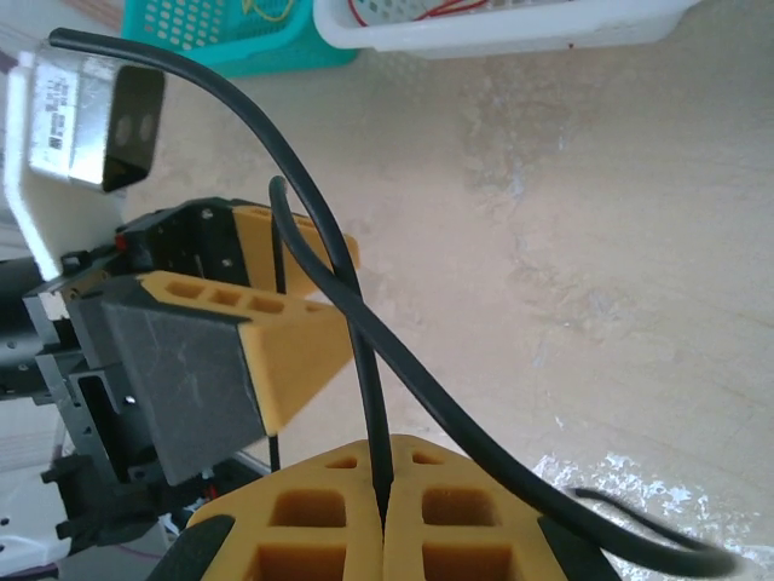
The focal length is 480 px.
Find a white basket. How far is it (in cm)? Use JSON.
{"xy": [517, 24], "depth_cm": 26.5}
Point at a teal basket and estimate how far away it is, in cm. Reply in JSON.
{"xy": [256, 39], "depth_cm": 37.6}
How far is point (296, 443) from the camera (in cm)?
46.3
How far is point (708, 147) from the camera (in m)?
0.301
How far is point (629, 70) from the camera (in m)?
0.329
